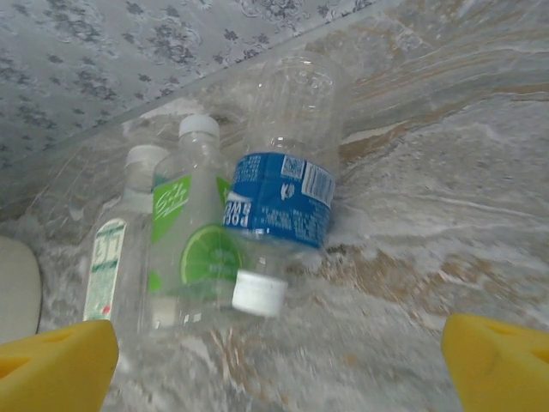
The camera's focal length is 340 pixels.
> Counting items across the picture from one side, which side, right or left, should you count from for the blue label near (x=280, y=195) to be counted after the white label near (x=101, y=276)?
Left
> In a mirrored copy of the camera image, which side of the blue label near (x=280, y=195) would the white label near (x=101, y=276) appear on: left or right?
Right
